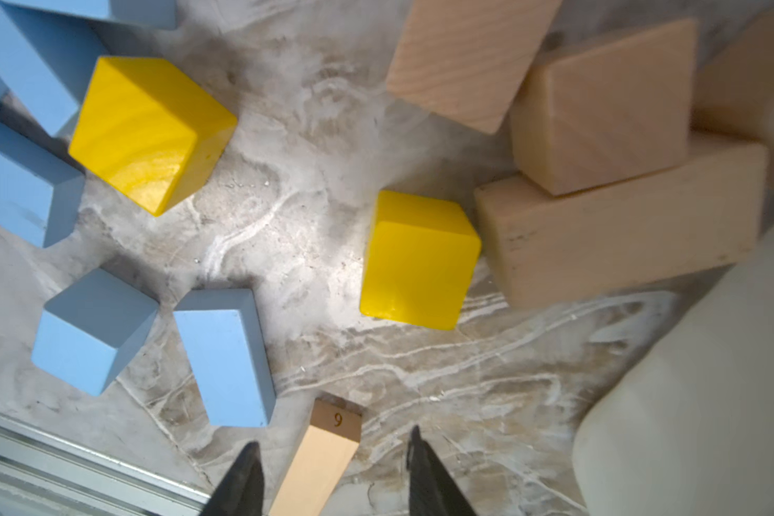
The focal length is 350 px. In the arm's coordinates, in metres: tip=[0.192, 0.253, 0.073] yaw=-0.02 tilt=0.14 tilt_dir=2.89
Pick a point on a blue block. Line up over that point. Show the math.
Blue block: pixel (217, 315)
Spot straight below the gripper: (360, 326)
Error right in the picture: about -0.054 m
Error up in the picture: about 0.011 m
Picture right, in the arm's axes = (cos(yaw), sin(yaw)) = (cos(-0.02), sin(-0.02)) = (1.000, -0.020)
Picture up, in the arm's axes = (-sin(yaw), cos(yaw)) = (0.020, 1.000)
Move = error right * picture right + error up * picture up = -0.054 * (1.000, -0.020) + 0.011 * (0.020, 1.000) = (-0.054, 0.012) m
New position = tip + move = (0.192, 0.253) + (-0.054, 0.012) = (0.138, 0.265) m
Length of the move = sqrt((-0.054)^2 + 0.012^2) = 0.055 m
Already lined up (within 0.02 m)? 0.055 >= 0.02, so no
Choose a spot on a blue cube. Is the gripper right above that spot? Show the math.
Blue cube: pixel (98, 317)
Spot straight below the gripper: (360, 326)
Error right in the picture: about -0.099 m
Error up in the picture: about 0.010 m
Picture right, in the arm's axes = (cos(yaw), sin(yaw)) = (cos(-0.02), sin(-0.02)) = (1.000, -0.020)
Picture up, in the arm's axes = (-sin(yaw), cos(yaw)) = (0.020, 1.000)
Move = error right * picture right + error up * picture up = -0.099 * (1.000, -0.020) + 0.010 * (0.020, 1.000) = (-0.099, 0.012) m
New position = tip + move = (0.192, 0.253) + (-0.099, 0.012) = (0.093, 0.265) m
Length of the move = sqrt((-0.099)^2 + 0.012^2) = 0.100 m
Lined up (within 0.02 m)? 0.100 >= 0.02, so no
